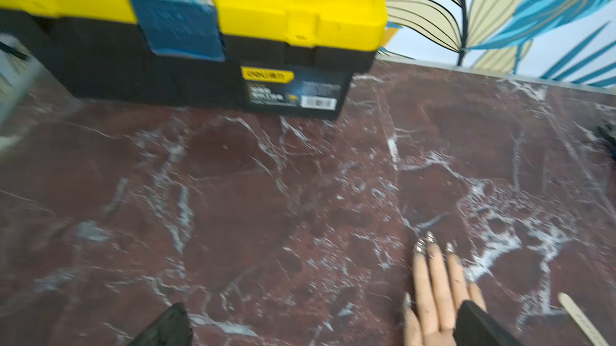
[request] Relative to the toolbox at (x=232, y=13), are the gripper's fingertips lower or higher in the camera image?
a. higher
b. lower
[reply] b
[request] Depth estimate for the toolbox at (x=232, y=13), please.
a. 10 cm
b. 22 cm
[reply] b
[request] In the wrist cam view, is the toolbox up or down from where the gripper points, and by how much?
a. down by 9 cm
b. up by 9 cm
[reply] b
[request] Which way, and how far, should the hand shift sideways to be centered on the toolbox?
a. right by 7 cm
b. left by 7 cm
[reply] b
